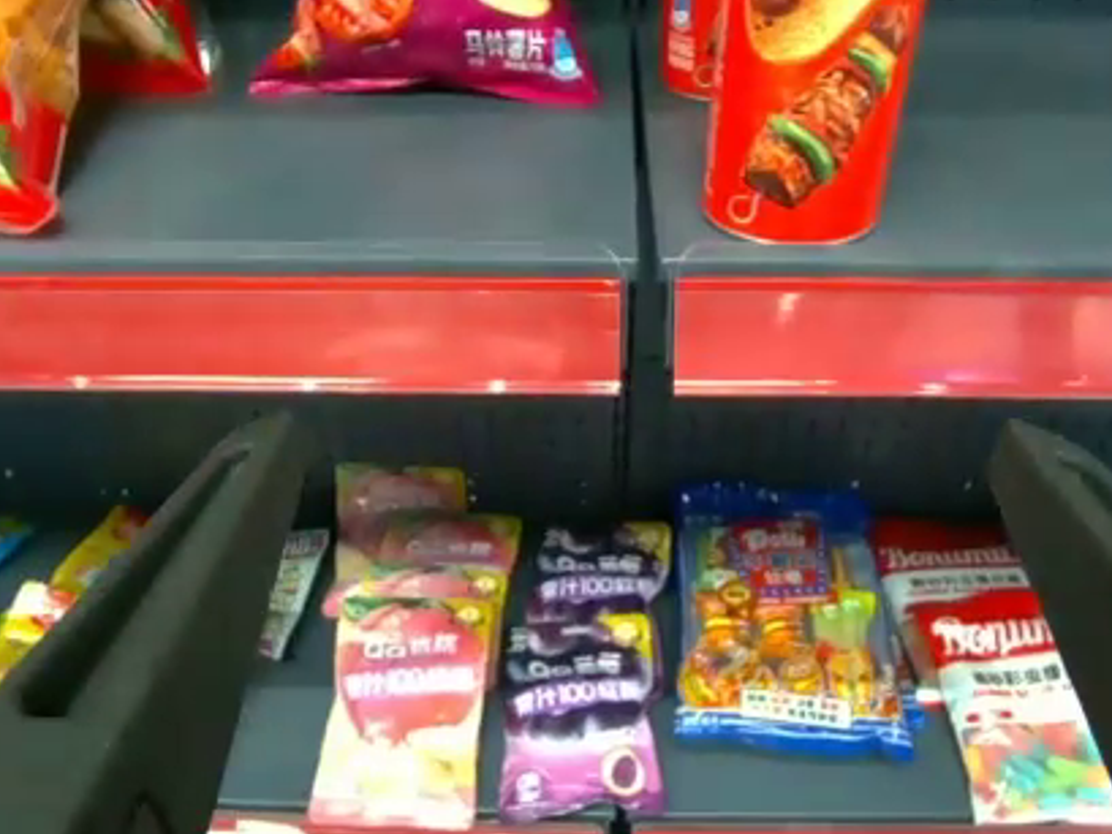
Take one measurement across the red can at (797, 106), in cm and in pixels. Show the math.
Actual size ≈ 6.2 cm
Edges: (712, 96), (898, 119)
Size in the image = √((898 - 712)² + (119 - 96)²) = 187 px
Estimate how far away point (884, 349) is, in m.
0.30
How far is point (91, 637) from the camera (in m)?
0.09
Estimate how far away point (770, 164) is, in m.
0.29
